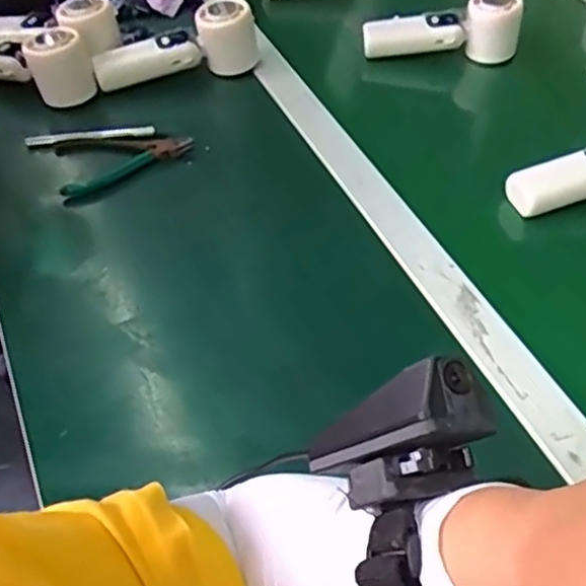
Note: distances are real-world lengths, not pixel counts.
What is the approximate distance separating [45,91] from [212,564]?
23.45 inches

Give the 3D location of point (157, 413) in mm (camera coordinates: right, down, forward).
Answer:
(-87, 80, 437)

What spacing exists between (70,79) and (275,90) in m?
0.210

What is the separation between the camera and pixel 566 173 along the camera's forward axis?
577 millimetres

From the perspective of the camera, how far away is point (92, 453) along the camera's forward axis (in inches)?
16.69

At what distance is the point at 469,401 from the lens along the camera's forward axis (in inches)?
8.45

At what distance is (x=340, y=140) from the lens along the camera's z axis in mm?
844

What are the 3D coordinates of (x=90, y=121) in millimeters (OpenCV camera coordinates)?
(-198, -164, 705)

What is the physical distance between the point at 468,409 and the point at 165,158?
1.592 feet

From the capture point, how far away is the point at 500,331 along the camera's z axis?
0.498 metres

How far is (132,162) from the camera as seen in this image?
625 millimetres

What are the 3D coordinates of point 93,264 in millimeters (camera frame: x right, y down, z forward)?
(-150, -19, 527)

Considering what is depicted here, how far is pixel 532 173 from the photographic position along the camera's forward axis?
578 millimetres

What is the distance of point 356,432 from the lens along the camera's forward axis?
23.1 centimetres

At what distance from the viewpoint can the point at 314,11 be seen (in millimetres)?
949

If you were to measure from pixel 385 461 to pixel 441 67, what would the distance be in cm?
66.4
